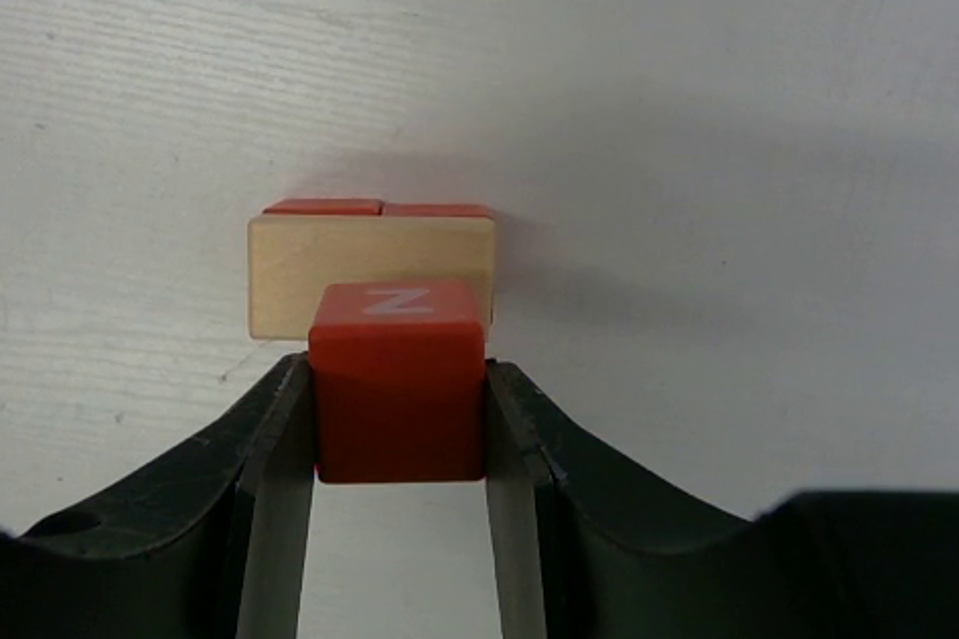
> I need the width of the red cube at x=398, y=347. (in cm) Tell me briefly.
Probably around 2.8 centimetres.
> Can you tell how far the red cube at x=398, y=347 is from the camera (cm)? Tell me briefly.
About 13.3 centimetres.
